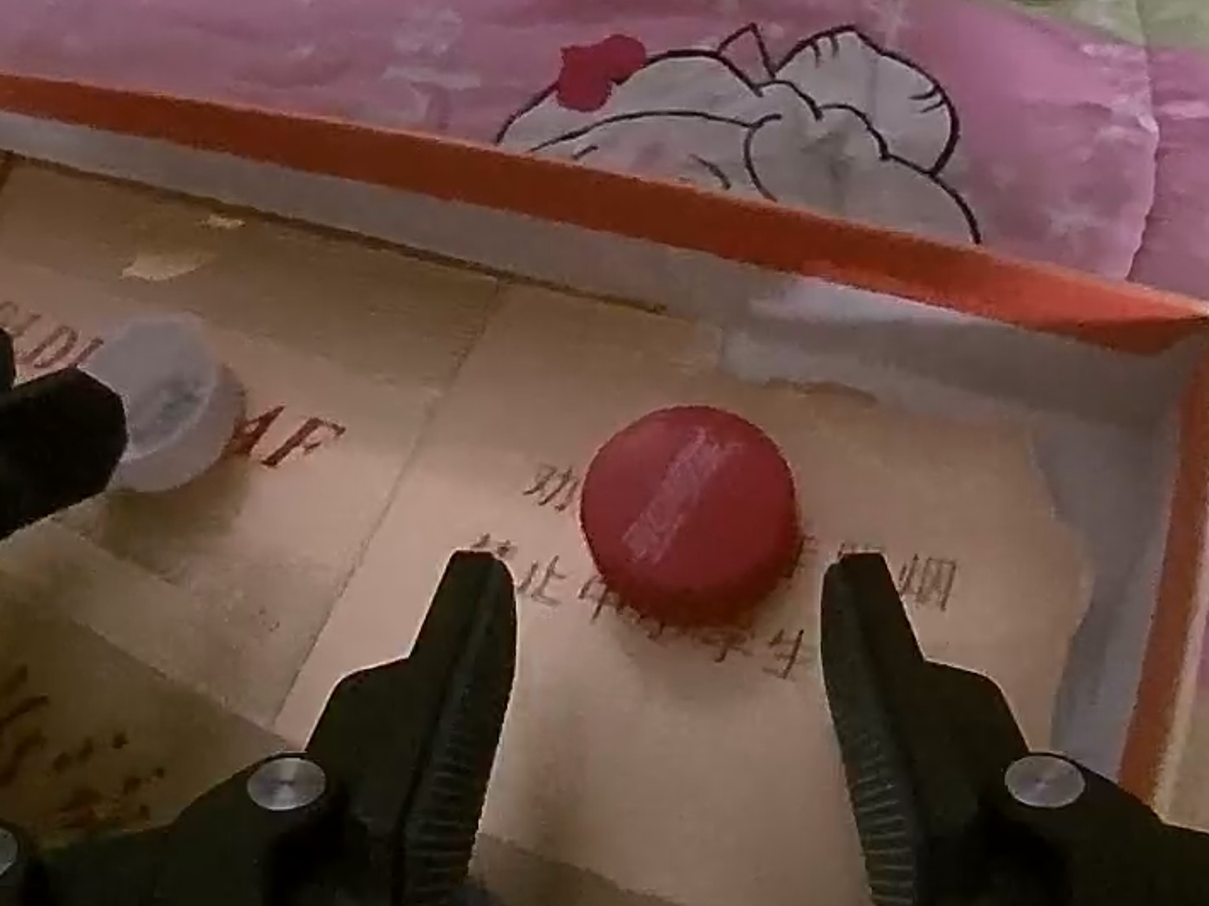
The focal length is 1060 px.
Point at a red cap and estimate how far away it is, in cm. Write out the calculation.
Pixel: (692, 506)
Endpoints: (690, 406), (690, 632)
Span in the image = 632 - 406 = 226 px
True span: about 3.1 cm
Distance = focal length * true span / span in the image = 1060 * 3.1 / 226 = 14.5 cm
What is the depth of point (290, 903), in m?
0.067
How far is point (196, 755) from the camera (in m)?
0.138
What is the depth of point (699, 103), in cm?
20.0
